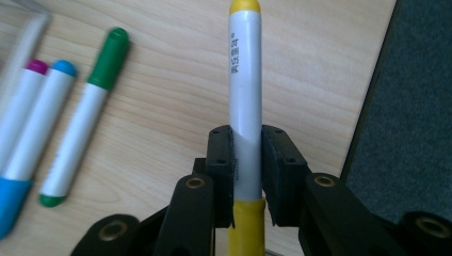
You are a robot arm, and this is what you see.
Seen from the wrist camera, is moving the yellow marker at 244,80 toward the green marker at 84,116 a move to the right or to the left? left
Suppose the yellow marker at 244,80 doesn't move. Would the green marker at 84,116 have to travel farther from the camera or closer to the camera to reach it? closer
